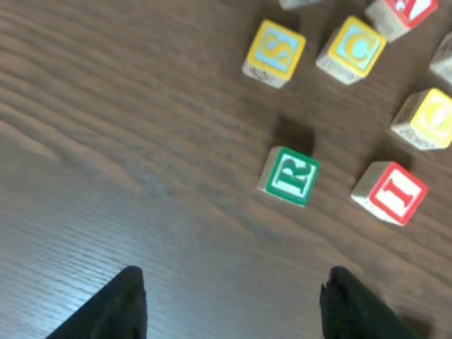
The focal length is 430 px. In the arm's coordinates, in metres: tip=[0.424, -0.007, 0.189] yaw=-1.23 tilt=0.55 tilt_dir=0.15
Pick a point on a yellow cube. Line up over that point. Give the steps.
Yellow cube: at (275, 50)
Going straight down, the gripper lands at: (196, 216)
Gap right in the image ≈ 0.047 m
Gap up in the image ≈ 0.104 m
Image right, in the arm's axes = (cos(yaw), sin(yaw)) = (cos(-1.23), sin(-1.23)) = (0.334, -0.942)
Image up, in the arm's axes = (-sin(yaw), cos(yaw)) = (0.942, 0.334)
Move = gap right * image right + gap up * image up = 0.047 * (0.334, -0.942) + 0.104 * (0.942, 0.334) = (0.114, -0.010) m
Target = tip + move = (0.424, -0.007) + (0.114, -0.010) = (0.538, -0.017) m
Length of the move = sqrt(0.114^2 + (-0.010)^2) = 0.114 m
Lined up already (within 0.02 m)? 0.114 >= 0.02, so no
